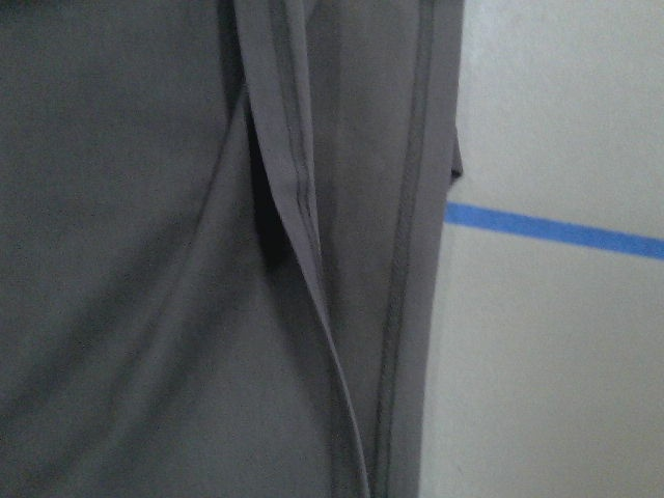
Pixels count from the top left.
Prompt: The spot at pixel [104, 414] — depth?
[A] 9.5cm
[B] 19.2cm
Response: [B] 19.2cm

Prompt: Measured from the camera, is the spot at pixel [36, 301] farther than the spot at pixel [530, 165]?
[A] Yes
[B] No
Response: [B] No

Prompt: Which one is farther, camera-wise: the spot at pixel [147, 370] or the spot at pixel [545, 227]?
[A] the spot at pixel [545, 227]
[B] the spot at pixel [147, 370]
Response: [A] the spot at pixel [545, 227]

